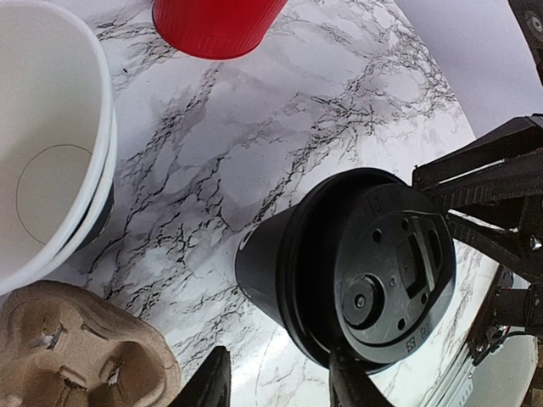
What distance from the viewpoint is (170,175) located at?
0.609ft

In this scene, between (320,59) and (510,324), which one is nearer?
(320,59)

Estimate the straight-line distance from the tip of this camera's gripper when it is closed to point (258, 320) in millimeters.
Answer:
110

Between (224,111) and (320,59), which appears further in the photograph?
(320,59)

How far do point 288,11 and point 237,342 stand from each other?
12.39 inches

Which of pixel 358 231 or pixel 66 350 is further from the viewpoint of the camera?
pixel 66 350

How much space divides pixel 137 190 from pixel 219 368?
0.137 metres

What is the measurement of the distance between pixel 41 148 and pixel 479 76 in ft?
1.861

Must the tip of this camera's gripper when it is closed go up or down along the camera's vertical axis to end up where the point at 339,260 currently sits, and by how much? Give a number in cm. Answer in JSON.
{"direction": "up", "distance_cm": 3.7}

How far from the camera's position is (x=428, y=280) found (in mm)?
107

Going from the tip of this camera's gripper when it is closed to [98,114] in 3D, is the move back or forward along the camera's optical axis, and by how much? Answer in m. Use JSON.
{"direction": "back", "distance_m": 0.034}

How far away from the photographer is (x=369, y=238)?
0.095 metres

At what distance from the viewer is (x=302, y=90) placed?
24.4 cm

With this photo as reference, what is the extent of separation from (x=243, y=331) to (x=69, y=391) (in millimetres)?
131

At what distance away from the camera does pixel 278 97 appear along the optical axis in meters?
0.232

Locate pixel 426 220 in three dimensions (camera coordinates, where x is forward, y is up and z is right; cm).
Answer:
(11.0, -0.5, 6.3)

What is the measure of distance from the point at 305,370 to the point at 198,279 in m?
0.116

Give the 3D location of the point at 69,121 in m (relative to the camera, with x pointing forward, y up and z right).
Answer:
(0.115, 0.044, -0.105)

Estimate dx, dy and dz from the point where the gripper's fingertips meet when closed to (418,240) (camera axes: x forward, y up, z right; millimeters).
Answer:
(13, 40, 57)

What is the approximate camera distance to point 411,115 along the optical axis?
31.4 cm

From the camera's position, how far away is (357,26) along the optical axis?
0.985ft

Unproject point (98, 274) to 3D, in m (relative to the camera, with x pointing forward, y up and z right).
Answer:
(0.156, -0.042, -0.114)

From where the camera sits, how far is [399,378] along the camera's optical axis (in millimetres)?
252

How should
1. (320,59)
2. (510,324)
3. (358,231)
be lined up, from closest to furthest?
1. (358,231)
2. (320,59)
3. (510,324)

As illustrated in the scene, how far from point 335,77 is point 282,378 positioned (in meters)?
0.280

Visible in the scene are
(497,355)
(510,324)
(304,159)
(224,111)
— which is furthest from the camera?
(497,355)

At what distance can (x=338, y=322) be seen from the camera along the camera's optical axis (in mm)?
84
